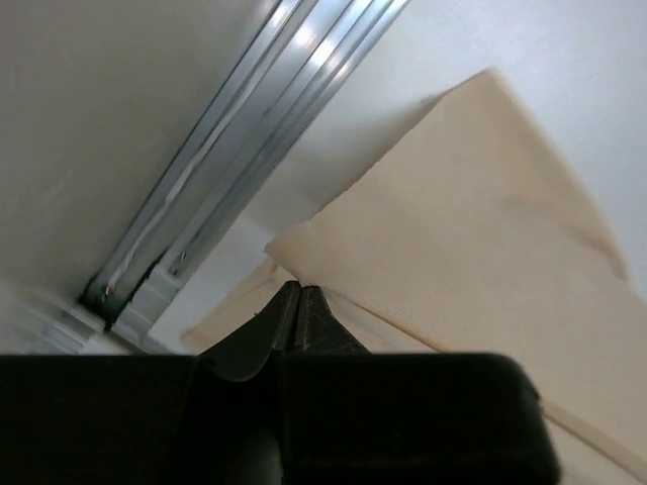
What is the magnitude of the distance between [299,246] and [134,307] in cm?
18.9

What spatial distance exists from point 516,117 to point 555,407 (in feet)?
0.640

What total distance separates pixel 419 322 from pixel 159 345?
22.5cm

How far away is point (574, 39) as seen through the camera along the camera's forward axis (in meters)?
0.221

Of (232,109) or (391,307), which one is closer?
(391,307)

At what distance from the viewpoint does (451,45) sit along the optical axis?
22.7cm

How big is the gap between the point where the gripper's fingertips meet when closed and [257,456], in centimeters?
8.7

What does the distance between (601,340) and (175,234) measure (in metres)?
0.321

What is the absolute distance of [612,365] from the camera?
265 millimetres

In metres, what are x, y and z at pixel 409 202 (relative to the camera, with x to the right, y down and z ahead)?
(0.056, -0.026, 0.236)

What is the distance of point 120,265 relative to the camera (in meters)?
0.355

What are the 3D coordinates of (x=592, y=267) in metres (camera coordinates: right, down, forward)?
(0.179, 0.014, 0.254)

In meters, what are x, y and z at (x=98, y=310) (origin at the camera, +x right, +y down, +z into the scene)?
(-0.204, 0.060, 0.370)

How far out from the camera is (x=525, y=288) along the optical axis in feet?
0.824

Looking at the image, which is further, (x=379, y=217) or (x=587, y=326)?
(x=587, y=326)

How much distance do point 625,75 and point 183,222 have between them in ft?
1.019

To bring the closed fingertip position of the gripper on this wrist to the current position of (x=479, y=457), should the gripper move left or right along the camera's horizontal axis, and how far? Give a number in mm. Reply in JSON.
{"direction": "right", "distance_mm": 17}

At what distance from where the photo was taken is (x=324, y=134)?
25.5 centimetres

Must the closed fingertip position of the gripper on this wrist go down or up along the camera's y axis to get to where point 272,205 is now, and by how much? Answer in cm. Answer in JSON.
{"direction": "up", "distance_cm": 4.5}

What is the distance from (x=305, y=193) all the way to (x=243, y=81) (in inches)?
3.55

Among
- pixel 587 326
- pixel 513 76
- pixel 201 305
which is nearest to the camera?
pixel 513 76

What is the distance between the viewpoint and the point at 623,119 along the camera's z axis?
0.769 feet

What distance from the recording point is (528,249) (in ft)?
0.813

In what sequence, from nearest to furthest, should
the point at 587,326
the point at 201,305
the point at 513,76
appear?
the point at 513,76, the point at 587,326, the point at 201,305

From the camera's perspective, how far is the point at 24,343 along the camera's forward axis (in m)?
0.331

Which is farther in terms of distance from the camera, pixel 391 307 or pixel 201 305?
pixel 201 305

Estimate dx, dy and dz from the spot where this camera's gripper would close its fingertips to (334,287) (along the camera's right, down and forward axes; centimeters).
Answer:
(1.6, 0.7, 8.2)
